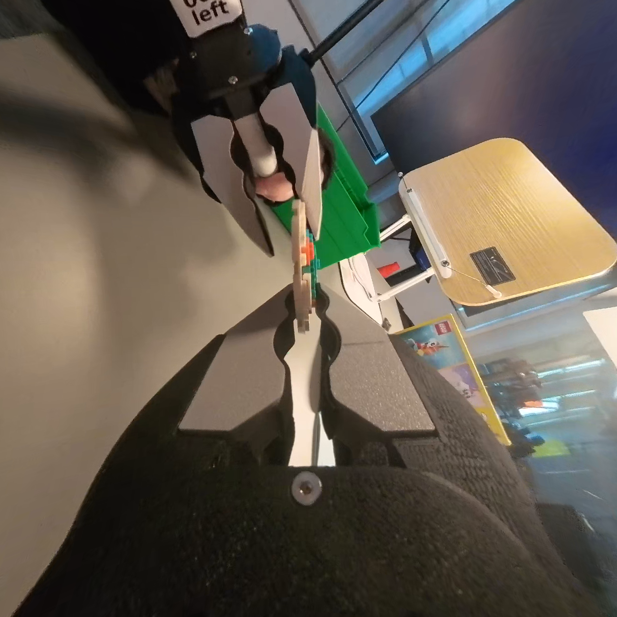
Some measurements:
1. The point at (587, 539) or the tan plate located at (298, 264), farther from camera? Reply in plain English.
The point at (587, 539) is further away.
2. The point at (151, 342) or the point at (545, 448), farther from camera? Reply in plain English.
The point at (545, 448) is further away.
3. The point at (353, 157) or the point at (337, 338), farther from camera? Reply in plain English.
The point at (353, 157) is further away.
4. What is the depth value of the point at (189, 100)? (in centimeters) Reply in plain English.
I'd say 16.8 centimetres.
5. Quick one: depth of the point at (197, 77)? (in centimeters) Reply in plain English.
16.7 centimetres.
